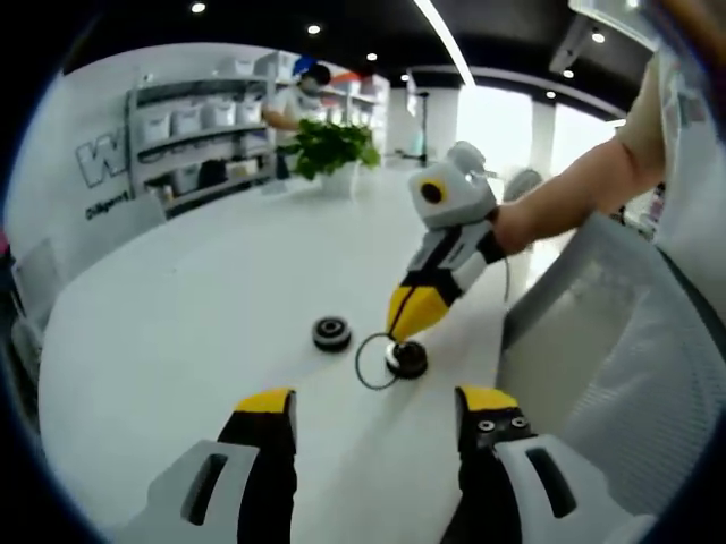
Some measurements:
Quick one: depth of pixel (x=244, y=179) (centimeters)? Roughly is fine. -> Approx. 206 cm.
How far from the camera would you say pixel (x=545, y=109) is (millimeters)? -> Approx. 3010 mm.
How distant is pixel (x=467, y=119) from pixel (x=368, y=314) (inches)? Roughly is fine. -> Approx. 209 in.
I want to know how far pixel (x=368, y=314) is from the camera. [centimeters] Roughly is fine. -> Approx. 30 cm.
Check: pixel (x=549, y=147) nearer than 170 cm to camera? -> No.
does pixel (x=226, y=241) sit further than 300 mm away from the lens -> Yes.
